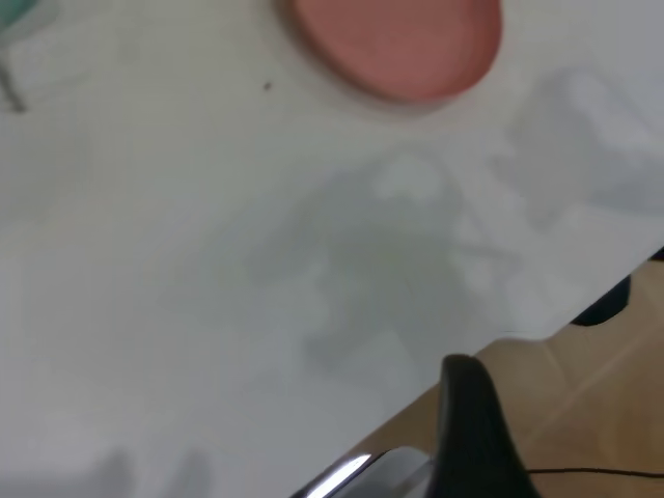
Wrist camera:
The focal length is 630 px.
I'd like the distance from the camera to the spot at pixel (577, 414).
Approximately 127.2 cm
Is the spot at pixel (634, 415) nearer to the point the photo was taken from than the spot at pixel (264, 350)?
Nope
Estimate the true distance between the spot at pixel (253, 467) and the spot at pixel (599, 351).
Approximately 115.8 cm
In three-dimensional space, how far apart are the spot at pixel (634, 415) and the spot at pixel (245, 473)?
Approximately 121.0 cm
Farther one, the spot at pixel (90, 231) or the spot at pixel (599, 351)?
The spot at pixel (599, 351)
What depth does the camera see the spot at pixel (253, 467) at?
Approximately 35.0 cm
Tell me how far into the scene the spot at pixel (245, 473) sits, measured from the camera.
Approximately 34.8 cm
